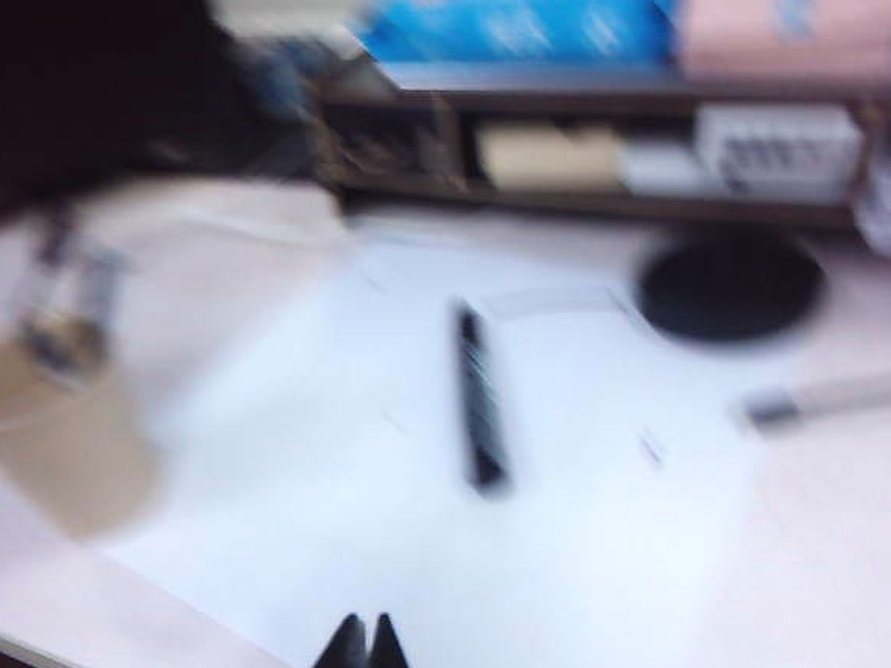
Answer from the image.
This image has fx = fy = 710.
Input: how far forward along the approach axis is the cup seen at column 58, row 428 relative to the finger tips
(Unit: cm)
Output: 16.0
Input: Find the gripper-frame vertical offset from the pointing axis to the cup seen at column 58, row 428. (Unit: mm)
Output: down by 94
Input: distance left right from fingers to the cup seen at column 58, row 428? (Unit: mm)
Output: left by 146
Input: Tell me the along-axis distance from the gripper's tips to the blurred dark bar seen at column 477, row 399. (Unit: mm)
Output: 229
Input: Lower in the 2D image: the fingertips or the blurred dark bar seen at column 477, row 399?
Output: The fingertips
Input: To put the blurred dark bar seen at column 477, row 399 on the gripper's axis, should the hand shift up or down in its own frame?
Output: down
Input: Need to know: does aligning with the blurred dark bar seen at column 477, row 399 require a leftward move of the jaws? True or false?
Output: False
